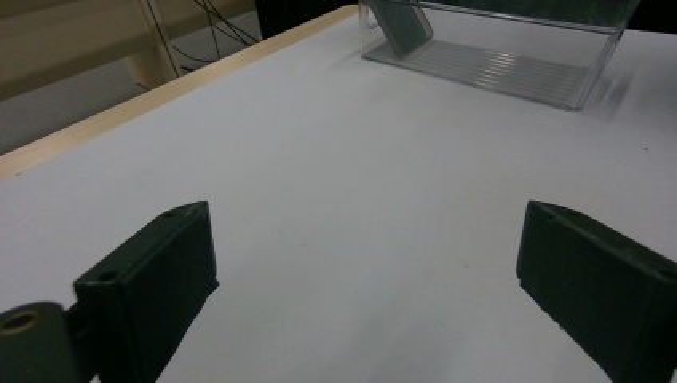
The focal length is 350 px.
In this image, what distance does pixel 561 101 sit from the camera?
0.322 meters

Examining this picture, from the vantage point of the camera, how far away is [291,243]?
0.229m

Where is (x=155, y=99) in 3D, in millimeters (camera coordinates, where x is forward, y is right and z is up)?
(441, -232, 117)

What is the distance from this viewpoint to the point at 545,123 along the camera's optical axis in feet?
1.018

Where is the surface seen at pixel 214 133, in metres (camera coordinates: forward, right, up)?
(0.337, -0.119, 0.056)

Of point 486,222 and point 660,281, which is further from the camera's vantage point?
point 486,222

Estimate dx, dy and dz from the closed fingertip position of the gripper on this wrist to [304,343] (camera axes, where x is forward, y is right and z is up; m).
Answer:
(0.067, -0.028, -0.073)

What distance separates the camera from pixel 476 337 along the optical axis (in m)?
0.176

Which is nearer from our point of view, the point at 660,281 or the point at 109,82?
the point at 660,281

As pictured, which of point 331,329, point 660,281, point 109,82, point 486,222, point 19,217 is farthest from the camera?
point 109,82

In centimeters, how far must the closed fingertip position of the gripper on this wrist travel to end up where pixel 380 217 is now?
13.0

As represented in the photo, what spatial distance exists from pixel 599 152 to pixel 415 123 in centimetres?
14.9

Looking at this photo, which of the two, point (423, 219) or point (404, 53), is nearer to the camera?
point (423, 219)

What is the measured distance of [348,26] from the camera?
53.6 cm

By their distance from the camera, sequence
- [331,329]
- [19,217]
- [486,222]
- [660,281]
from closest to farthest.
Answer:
1. [660,281]
2. [331,329]
3. [486,222]
4. [19,217]

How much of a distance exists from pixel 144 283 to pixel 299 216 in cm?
18.4

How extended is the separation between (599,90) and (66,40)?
1.671m

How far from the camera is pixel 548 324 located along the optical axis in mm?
178

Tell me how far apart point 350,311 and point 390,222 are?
0.071 meters

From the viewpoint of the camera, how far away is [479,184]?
0.259 metres

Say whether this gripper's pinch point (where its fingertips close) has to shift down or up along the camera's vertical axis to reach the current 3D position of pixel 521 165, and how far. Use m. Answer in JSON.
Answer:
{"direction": "up", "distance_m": 0.027}

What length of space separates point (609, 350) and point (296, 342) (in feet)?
0.463

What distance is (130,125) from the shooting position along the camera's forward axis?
361mm

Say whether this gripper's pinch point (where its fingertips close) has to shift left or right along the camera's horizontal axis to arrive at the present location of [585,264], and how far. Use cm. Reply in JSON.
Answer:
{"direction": "right", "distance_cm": 4.5}

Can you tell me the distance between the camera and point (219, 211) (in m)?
0.256

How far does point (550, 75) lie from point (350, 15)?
0.399 m

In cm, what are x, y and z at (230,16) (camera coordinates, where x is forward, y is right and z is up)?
(161.7, -49.9, 82.0)
